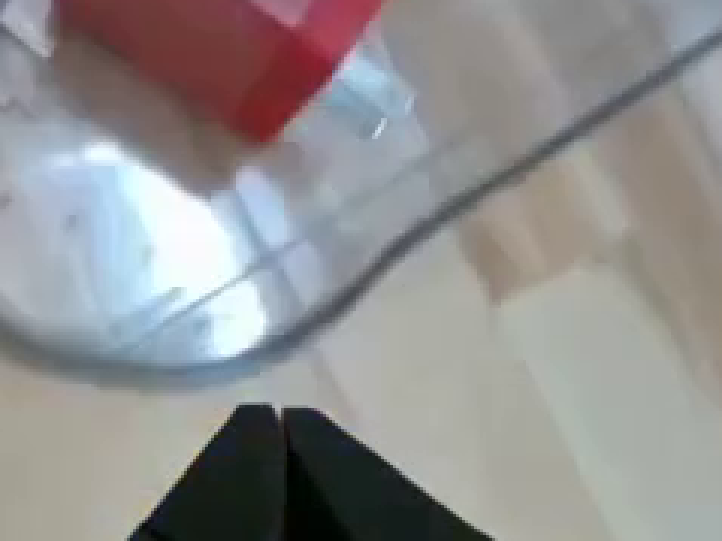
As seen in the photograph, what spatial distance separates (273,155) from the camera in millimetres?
220

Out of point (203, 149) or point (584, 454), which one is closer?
point (203, 149)

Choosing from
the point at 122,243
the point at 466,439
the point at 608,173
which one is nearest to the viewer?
the point at 122,243

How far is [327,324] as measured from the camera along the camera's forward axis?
0.715ft

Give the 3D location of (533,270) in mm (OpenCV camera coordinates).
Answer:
(39, 0, 242)

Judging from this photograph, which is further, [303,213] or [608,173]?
[608,173]

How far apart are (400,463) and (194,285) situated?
0.195 ft

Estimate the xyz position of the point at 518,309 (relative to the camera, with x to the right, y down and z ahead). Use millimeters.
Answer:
(35, 9, 238)

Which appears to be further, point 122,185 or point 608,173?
point 608,173

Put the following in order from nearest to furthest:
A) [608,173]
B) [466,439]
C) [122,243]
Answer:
[122,243]
[466,439]
[608,173]

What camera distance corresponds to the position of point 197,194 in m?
0.211

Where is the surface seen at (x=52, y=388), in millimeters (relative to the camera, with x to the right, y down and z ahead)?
(-62, 24, 191)

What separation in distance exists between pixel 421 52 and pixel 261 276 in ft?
0.228

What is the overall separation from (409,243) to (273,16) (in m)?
0.074

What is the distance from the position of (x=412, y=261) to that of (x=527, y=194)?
3.6 centimetres

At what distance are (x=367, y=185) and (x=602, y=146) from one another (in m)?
0.065

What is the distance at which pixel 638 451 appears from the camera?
24.3 centimetres

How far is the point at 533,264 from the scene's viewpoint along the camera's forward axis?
24.2cm

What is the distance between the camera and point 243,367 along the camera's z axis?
208 millimetres

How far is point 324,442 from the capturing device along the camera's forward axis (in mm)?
95

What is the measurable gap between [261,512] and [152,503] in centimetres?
12.6

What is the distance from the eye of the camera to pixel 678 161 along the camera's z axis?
0.870ft

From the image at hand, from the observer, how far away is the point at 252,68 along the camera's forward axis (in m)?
0.186
